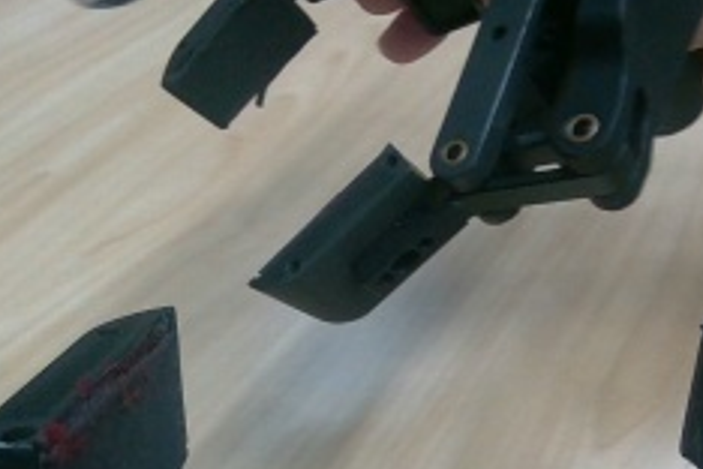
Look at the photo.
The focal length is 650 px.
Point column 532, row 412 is 0.0 centimeters above the table.
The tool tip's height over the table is 12.2 centimeters.
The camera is 21.9 centimeters above the table.
